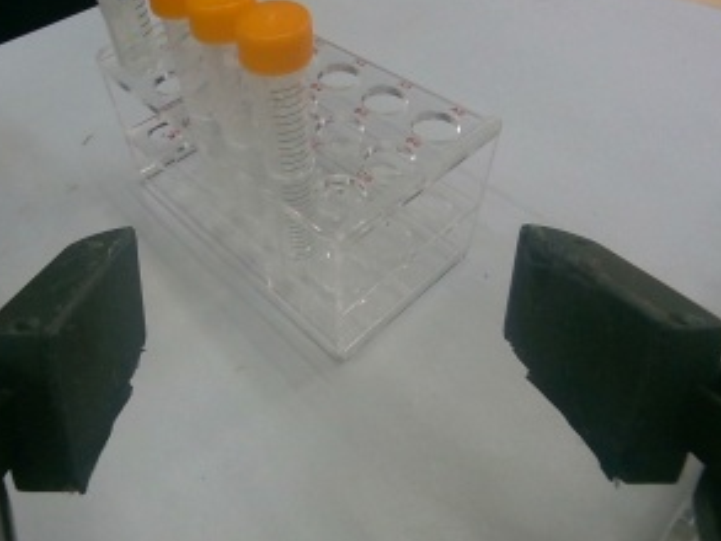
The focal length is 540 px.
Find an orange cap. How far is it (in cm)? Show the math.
Position in the image: (274, 25)
Endpoints: (237, 38), (311, 38)
Span in the image = 311 - 237 = 74 px
Real span ~ 1.9 cm
Distance from the camera = focal length * real span / span in the image = 540 * 1.9 / 74 = 13.9 cm
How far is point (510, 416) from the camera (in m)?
0.194
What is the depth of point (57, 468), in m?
0.072
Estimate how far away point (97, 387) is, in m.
0.079
